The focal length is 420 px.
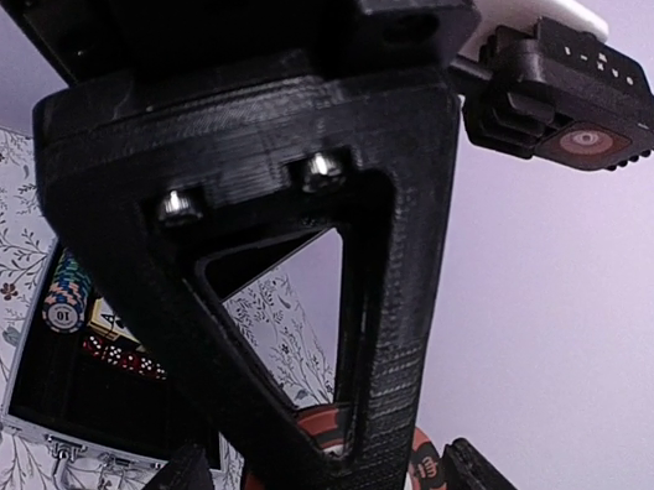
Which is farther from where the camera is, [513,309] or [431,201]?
[513,309]

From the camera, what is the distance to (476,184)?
0.552 metres

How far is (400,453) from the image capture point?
0.216ft

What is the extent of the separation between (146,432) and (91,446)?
68mm

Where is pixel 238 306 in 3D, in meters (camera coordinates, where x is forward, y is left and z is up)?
(0.563, 0.121, -0.084)

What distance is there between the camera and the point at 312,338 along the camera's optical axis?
25.51 inches

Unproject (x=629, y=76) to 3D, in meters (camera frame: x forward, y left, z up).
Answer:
(0.079, -0.074, 0.041)

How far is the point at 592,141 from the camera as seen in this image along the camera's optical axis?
0.093 metres

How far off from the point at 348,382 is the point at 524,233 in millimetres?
499

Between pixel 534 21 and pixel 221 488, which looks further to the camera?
pixel 221 488

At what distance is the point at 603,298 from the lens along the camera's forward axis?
0.435 metres

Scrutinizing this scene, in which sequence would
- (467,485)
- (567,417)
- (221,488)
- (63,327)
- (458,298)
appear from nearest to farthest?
(467,485)
(63,327)
(221,488)
(567,417)
(458,298)

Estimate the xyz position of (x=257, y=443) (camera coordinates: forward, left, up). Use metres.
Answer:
(0.064, 0.011, -0.033)

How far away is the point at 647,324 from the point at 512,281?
18.7 centimetres

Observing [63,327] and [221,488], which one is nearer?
[63,327]

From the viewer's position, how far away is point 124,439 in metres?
0.282

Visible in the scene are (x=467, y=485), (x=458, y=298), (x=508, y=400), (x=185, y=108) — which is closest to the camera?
(x=185, y=108)

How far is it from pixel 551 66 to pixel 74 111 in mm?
89

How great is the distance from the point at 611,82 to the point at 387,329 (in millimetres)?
77

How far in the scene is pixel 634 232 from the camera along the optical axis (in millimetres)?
423

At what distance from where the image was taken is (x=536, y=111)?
0.275ft

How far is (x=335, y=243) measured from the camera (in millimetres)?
669

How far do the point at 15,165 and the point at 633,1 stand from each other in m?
0.845
